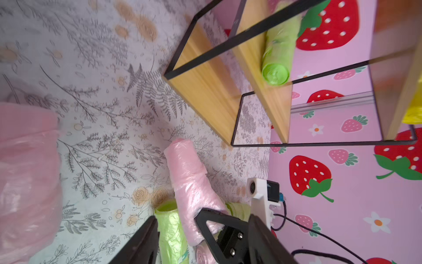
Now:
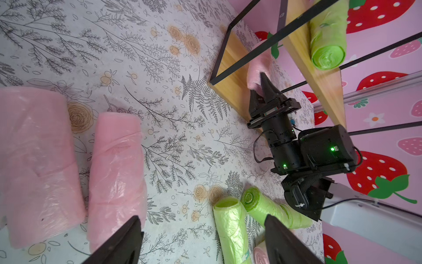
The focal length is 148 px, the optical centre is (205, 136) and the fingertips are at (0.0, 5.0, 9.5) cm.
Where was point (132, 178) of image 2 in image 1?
[33, 187]
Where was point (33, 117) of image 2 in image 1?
out of view
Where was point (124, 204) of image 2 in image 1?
[16, 222]
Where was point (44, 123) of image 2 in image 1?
out of view
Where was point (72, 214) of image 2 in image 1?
out of view
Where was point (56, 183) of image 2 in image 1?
out of view
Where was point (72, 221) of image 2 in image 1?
out of view
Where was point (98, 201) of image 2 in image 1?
out of view
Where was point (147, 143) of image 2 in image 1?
[72, 141]
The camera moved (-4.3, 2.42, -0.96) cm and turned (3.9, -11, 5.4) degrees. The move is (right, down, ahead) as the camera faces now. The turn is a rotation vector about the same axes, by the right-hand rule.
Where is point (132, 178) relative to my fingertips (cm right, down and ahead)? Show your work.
Same point in image 1: (33, 187)
Lens distortion: small
Without the rotation = (33, 187) rotated by (-3.9, 11, -5.4) degrees = (90, 201)
Disparity in x = 90 - 132 = -42 px
Pixels from centre = 90 - 205 = -115 px
Depth = (focal length * move right - pixels from centre * move ahead) / disparity = (148 * (-4.3) - (-115) * (-0.96)) / (-42) = (-636.4 - 110.4) / (-42) = -746.8 / (-42) = 17.8 cm
Right of the camera ~ -8.9 cm
Down from the camera ~ 4.6 cm
From the fingertips = (right, down, depth) - fingertips = (-8.9, 4.6, 17.8) - (0.0, 5.0, 9.5) = (-8.9, -0.4, 8.3) cm
Would the fingertips close on that exact spot? no
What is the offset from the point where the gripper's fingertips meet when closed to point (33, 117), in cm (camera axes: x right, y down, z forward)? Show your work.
Same point in image 1: out of view, so can't triangulate
Depth ~ 13.6 cm
Right of the camera ~ -16.0 cm
Down from the camera ~ -1.7 cm
From the fingertips = (right, down, depth) - fingertips = (-16.0, -1.7, 13.6) - (0.0, 5.0, 9.5) = (-16.0, -6.7, 4.1) cm
Would the fingertips close on that exact spot? no
